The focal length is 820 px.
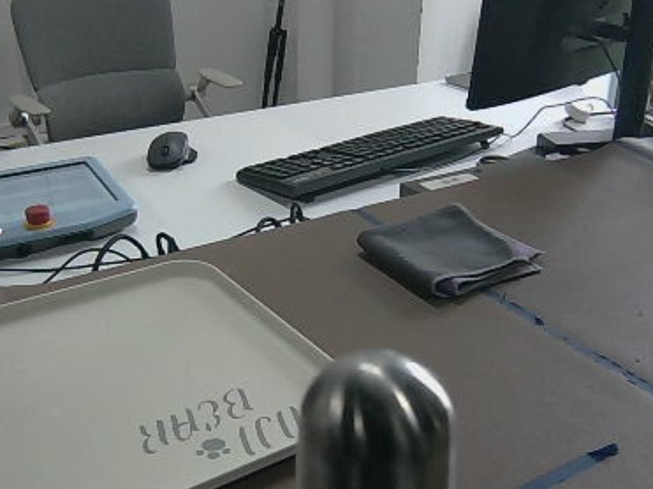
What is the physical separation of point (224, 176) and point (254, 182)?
6.9 cm

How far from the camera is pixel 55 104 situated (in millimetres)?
2227

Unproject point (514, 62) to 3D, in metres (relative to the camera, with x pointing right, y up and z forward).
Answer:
(0.247, 0.239, 1.086)

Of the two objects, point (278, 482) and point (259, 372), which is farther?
point (259, 372)

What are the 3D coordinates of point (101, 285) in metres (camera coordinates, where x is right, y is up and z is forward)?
(-0.187, -0.034, 0.674)

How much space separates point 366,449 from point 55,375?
50.5 cm

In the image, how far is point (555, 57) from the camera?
3.777ft

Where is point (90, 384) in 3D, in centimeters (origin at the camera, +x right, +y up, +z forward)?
(-16.3, -9.7, 55.9)

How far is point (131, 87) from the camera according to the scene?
2351 mm

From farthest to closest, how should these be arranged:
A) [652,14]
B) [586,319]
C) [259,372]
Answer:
[652,14] → [586,319] → [259,372]

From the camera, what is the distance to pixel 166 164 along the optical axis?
1273 millimetres

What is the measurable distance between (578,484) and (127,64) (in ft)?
6.939

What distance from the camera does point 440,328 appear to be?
639 mm

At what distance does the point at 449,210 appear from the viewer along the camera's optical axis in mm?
806

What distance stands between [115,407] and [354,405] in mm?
457

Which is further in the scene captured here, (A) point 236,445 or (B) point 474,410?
(B) point 474,410

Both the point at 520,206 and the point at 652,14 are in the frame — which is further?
the point at 652,14

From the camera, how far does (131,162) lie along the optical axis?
1.294 m

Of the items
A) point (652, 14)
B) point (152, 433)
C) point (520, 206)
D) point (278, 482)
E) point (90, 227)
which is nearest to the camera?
point (278, 482)

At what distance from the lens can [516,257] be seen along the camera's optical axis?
0.727m

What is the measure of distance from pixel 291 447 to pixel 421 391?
1.260 feet

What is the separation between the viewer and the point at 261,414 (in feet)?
1.740

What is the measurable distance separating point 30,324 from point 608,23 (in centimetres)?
95.3
